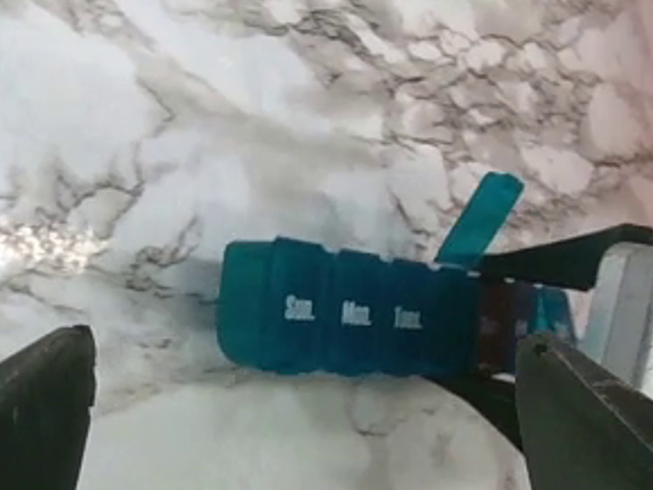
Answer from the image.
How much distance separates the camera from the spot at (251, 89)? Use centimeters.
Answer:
approximately 32.3cm
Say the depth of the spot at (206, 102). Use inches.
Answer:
approximately 12.1in
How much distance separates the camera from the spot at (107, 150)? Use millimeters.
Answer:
approximately 279mm
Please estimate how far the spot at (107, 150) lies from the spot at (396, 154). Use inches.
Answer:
approximately 5.6in
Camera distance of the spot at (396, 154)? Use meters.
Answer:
approximately 0.381m
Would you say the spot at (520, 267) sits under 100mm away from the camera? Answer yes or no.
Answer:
no
